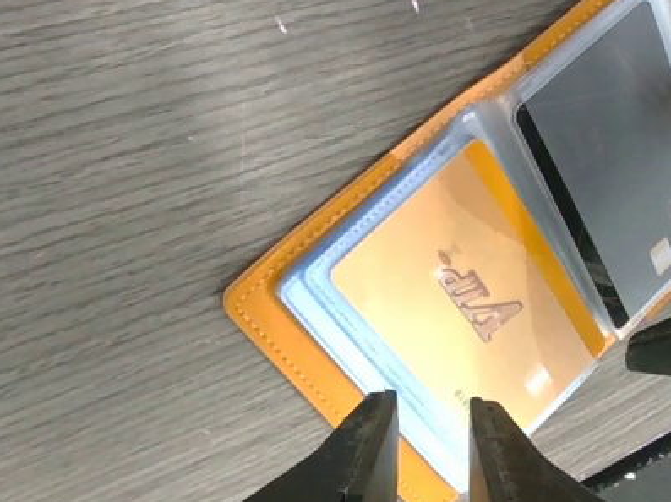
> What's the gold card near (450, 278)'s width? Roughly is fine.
2 in
